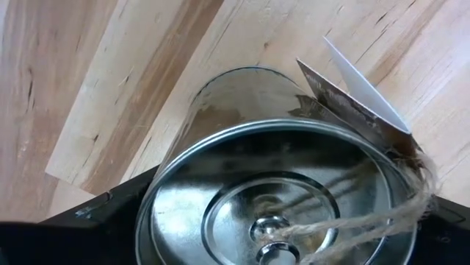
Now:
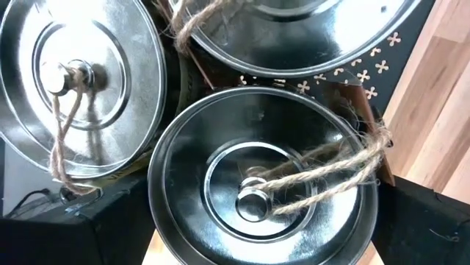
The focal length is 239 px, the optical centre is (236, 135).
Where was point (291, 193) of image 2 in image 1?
moved
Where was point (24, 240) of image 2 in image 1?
on the gripper
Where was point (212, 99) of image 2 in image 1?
moved
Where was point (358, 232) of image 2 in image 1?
moved
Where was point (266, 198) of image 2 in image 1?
moved
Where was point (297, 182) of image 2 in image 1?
moved
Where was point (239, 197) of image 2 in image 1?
moved
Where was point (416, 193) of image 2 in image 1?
on the gripper
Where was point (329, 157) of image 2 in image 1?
moved
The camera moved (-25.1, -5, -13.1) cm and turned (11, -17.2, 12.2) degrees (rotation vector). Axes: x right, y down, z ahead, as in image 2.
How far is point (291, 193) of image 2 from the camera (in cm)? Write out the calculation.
In image 1: it moved, so can't triangulate
Depth ≈ 8.4 cm
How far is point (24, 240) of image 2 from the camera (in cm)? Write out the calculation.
In image 1: it moves with the camera, so can't triangulate
Depth ≈ 4.2 cm
